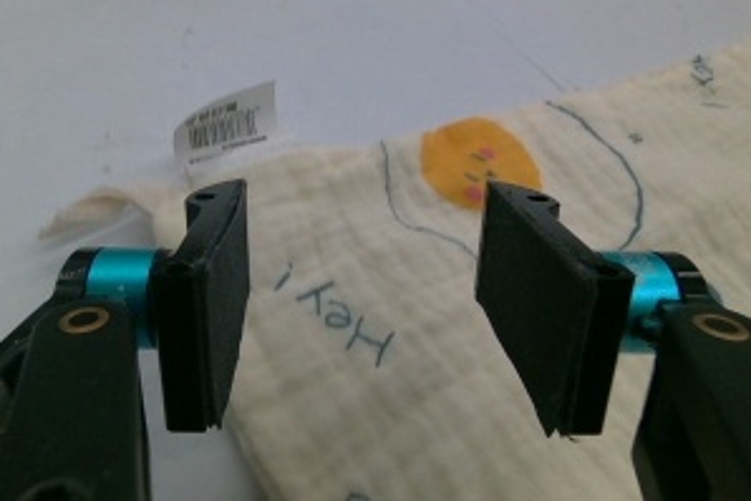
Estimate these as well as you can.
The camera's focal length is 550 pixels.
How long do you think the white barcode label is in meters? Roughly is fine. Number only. 0.03
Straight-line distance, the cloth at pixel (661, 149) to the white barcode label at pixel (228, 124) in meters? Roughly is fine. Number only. 0.14
